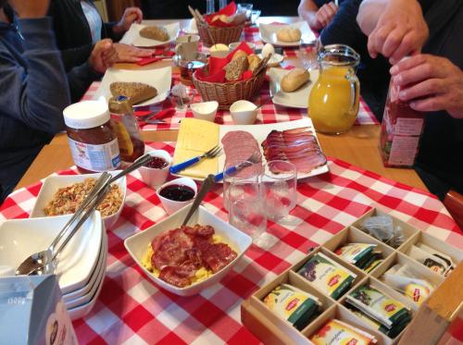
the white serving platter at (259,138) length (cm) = 31
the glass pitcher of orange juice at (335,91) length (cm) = 19
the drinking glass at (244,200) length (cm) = 15
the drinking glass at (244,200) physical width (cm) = 7
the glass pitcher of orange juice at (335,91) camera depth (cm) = 132
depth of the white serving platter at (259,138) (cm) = 131
